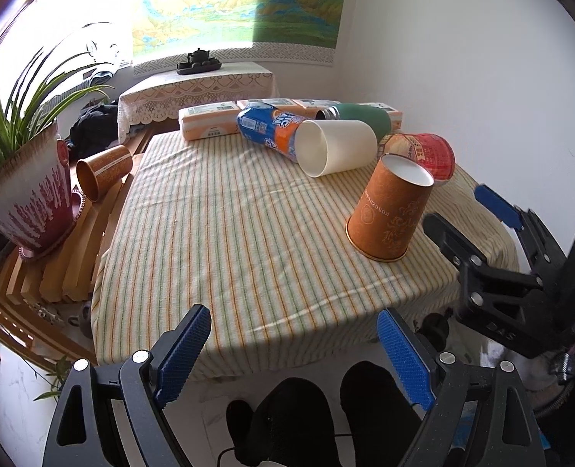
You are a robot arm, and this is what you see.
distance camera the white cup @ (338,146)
26 centimetres
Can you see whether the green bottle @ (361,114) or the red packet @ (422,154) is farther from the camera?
the green bottle
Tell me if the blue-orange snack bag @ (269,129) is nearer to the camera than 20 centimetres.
no
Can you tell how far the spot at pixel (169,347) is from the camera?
7 centimetres
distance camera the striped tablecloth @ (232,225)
23 centimetres
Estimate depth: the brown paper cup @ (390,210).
18 centimetres
